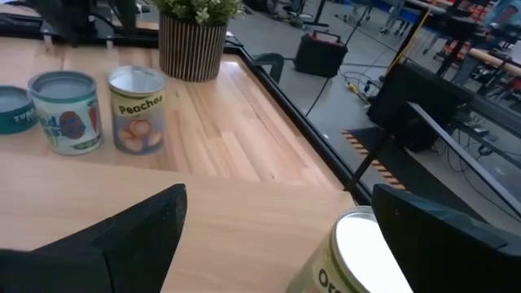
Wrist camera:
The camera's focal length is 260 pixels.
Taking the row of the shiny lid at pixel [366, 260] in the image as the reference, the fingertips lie above it.
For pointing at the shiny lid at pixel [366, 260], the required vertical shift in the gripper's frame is down.
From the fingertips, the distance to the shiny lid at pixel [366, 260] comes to 0.07 meters.
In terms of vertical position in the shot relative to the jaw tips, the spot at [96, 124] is further up.
